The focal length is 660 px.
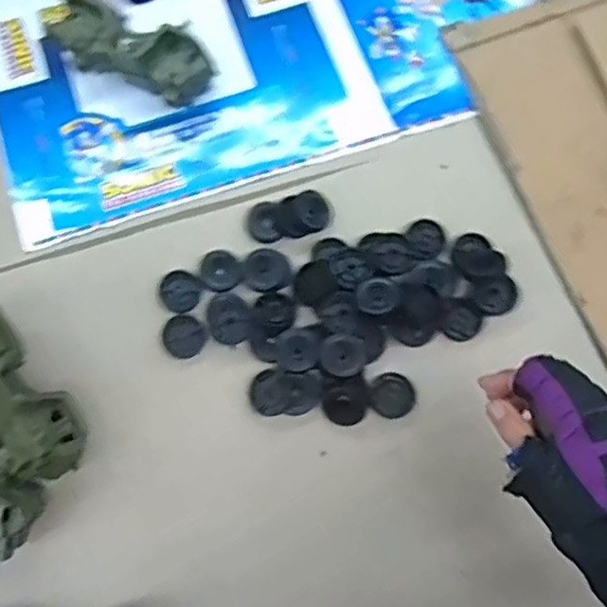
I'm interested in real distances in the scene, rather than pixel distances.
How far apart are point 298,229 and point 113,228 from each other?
0.194 meters

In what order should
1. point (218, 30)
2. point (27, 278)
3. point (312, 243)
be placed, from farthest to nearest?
point (218, 30)
point (312, 243)
point (27, 278)

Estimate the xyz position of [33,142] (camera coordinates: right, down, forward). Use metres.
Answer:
(-0.301, -0.179, 0.729)

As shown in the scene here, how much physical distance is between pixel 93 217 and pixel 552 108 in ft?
1.667

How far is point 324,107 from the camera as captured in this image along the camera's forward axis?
0.740 meters

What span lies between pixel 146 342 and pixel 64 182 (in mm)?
211

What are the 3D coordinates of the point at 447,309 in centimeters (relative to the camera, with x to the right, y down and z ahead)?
(14.3, 0.6, 67.2)

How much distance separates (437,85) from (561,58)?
0.434ft

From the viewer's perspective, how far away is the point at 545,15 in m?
0.772

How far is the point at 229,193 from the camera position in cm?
71.2

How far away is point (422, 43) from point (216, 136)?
25.8 cm

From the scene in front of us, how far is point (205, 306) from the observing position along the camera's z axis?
66.8cm

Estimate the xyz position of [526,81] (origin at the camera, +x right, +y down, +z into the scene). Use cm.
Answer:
(24.0, -24.0, 74.7)

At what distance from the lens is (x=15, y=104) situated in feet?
2.440

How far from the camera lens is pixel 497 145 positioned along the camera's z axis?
2.437ft

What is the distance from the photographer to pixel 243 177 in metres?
0.717

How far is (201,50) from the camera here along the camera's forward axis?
2.290ft

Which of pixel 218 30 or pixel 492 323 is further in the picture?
pixel 218 30

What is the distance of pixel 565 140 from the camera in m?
0.746

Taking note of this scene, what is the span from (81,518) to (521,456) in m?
0.393

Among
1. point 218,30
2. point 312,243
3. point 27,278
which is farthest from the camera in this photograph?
point 218,30

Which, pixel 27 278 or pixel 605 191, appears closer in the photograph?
pixel 27 278

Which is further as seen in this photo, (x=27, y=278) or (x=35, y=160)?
(x=35, y=160)
